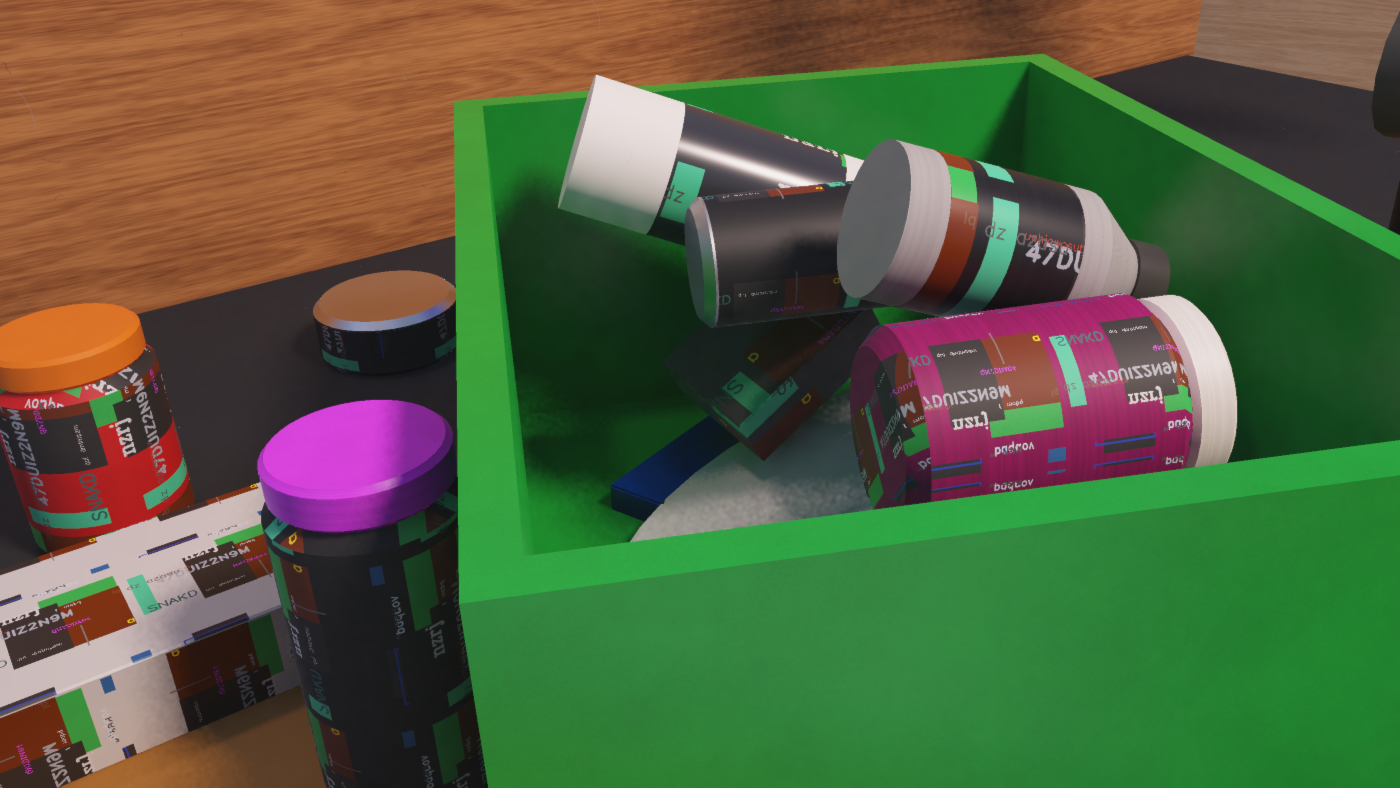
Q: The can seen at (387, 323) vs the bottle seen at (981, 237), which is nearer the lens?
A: the bottle
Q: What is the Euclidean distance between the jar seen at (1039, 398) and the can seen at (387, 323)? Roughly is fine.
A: roughly 44 cm
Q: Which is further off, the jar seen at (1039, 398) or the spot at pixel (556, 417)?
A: the spot at pixel (556, 417)
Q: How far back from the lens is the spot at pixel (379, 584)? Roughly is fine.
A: roughly 36 cm
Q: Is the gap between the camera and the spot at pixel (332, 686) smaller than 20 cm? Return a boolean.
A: false
